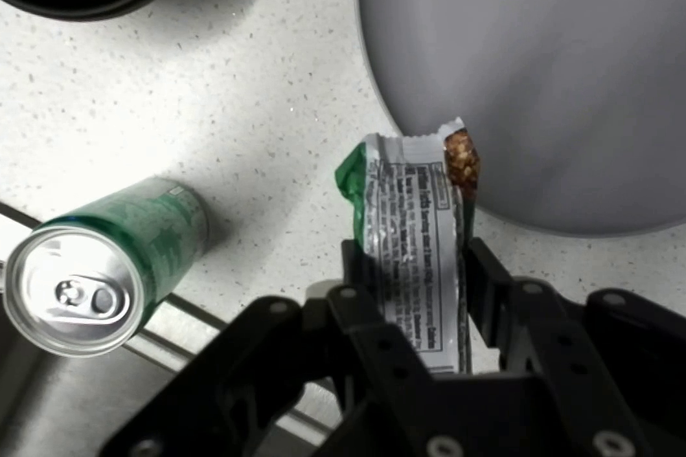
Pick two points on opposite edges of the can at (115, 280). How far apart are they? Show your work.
Actual size ≈ 5.5 cm
Endpoints: (83, 205), (137, 331)
Size in pixels = √((137 − 83)² + (331 − 205)²) = 137 px
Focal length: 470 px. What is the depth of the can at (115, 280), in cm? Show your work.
Distance from the camera = focal length × actual size ÷ size in pixels = 470 × 5.5 ÷ 137 = 18.9 cm
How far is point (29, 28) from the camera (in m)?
0.26
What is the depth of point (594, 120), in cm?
25.8
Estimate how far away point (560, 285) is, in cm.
28.6
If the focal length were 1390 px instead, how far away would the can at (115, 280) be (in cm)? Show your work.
Distance from the camera = focal length × actual size ÷ size in pixels = 1390 × 5.5 ÷ 137 = 55.8 cm
